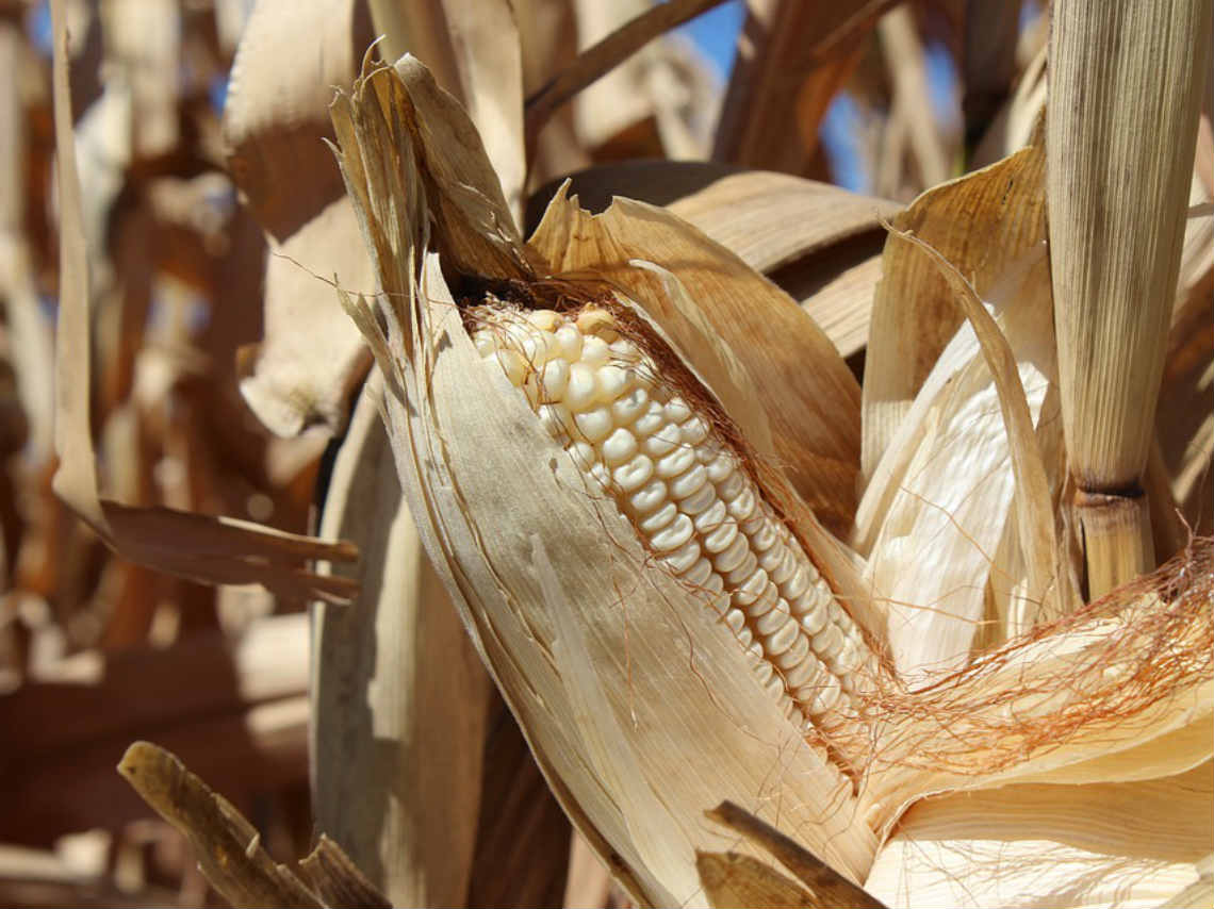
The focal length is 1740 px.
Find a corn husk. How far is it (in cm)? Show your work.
Position in the image: (564, 562)
Edges: (340, 101), (710, 847)
Apparent size = √((710 - 340)² + (847 - 101)²) = 833 px
Physical size ≈ 17.3 cm
Depth = focal length · physical size / apparent size = 1740 · 17.3 / 833 = 36.1 cm
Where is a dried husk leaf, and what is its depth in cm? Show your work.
Position in the image: (964, 431)
Edges: (942, 667), (994, 165)
Apparent size = √((994 - 942)² + (667 - 165)²) = 505 px
Physical size ≈ 11.6 cm
Depth = focal length · physical size / apparent size = 1740 · 11.6 / 505 = 40.0 cm
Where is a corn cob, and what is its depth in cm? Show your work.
Position in the image: (679, 496)
Edges: (491, 296), (851, 693)
Apparent size = √((851 - 491)² + (693 - 296)²) = 536 px
Physical size ≈ 11.6 cm
Depth = focal length · physical size / apparent size = 1740 · 11.6 / 536 = 37.7 cm
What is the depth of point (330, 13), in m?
0.494
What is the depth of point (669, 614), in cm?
36.8
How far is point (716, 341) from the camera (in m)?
0.400
